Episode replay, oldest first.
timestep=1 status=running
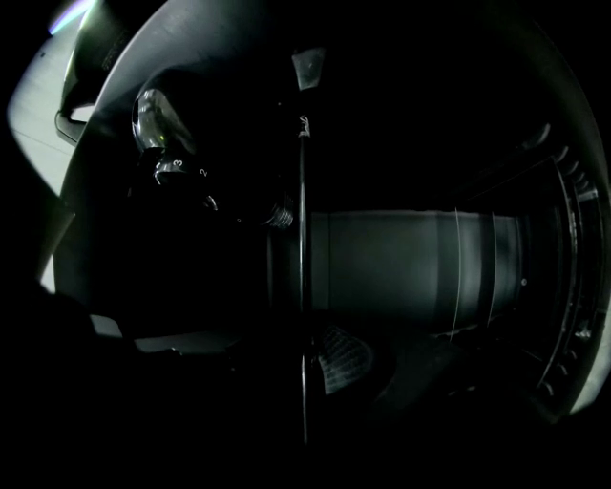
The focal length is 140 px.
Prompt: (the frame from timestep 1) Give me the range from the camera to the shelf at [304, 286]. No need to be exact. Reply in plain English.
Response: The depth at the shelf at [304, 286] is 103 millimeters.

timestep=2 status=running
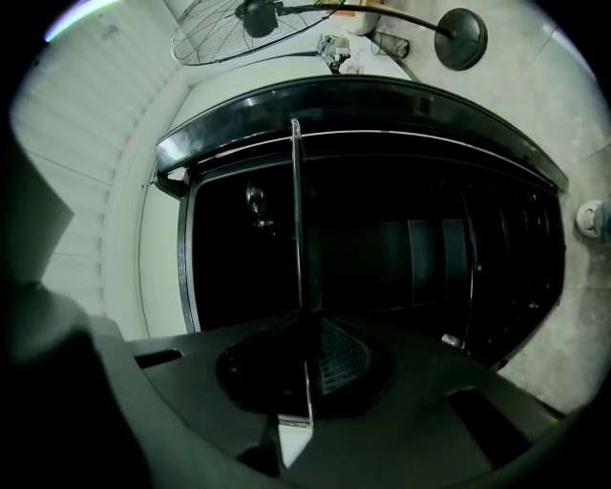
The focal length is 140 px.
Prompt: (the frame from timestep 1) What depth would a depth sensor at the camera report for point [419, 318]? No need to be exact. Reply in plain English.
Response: In camera coordinates, point [419, 318] has a depth of 238 millimeters.

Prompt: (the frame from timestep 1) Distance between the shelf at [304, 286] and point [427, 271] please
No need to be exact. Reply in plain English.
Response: The vector from the shelf at [304, 286] to point [427, 271] has a length of 281 millimeters.

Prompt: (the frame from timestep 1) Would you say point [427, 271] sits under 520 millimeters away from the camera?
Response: Yes.

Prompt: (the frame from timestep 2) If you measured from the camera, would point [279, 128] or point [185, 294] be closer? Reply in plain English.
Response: Point [279, 128] and point [185, 294] differ in depth, and the closer of them is point [279, 128].

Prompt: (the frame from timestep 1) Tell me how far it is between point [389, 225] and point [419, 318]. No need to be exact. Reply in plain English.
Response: The straight-line distance between point [389, 225] and point [419, 318] is 208 millimeters.

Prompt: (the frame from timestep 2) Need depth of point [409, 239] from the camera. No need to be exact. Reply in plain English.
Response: The z-distance from the camera to point [409, 239] is 383 millimeters.

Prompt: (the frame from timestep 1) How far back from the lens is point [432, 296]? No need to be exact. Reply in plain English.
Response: Point [432, 296] sits 235 millimeters from the camera.

